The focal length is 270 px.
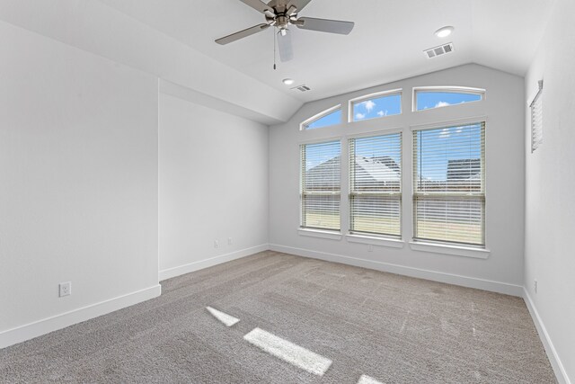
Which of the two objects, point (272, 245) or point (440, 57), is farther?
point (272, 245)

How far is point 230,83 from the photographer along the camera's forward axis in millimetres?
3941

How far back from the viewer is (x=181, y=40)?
301 centimetres

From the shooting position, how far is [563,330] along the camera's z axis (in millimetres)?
1787

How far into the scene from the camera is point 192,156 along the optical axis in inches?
169

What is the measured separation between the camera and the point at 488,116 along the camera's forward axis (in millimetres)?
3453

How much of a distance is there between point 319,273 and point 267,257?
4.27 ft

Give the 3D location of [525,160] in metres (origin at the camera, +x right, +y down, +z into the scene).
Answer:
(2.87, -0.38, 3.21)

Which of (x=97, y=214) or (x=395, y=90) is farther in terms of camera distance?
(x=395, y=90)

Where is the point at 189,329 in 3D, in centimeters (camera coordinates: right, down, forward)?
(-92, 129, 249)

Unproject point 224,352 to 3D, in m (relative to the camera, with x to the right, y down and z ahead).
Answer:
(-0.51, 1.30, 2.15)

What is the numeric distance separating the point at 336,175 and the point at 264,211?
1751mm

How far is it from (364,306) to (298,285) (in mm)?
957

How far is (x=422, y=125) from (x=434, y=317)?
2640 mm

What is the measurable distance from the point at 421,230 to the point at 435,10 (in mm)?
2840

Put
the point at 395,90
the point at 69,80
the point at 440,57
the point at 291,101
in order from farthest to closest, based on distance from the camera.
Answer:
the point at 291,101 > the point at 395,90 > the point at 440,57 > the point at 69,80

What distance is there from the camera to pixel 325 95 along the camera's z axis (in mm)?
4816

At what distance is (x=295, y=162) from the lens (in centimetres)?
538

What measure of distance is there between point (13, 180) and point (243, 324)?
2426 millimetres

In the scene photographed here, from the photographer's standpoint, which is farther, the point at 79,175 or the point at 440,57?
the point at 440,57

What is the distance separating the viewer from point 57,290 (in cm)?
254

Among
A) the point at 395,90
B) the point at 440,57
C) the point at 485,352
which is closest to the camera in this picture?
the point at 485,352

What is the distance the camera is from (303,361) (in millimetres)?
2045
